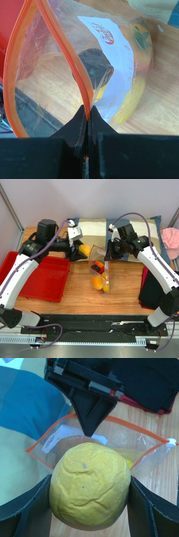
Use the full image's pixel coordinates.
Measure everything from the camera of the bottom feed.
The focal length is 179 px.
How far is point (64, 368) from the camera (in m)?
0.187
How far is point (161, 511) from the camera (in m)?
0.080
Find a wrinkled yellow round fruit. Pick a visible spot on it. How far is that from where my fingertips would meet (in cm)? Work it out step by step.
Where the fingertips would meet: pixel (91, 481), depth ≈ 14.9 cm
Wrinkled yellow round fruit: pixel (90, 485), depth ≈ 11.5 cm
Ahead = object depth - fingertip depth = 11.5 - 14.9 = -3.4 cm
Right of the fingertips ≈ 0.0 cm
Down from the fingertips ≈ -0.2 cm
Straight-line distance = sqrt(ahead^2 + right^2 + down^2) = sqrt((-3.4)^2 + 0.0^2 + (-0.2)^2) = 3.4 cm
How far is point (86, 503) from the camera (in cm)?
11.3
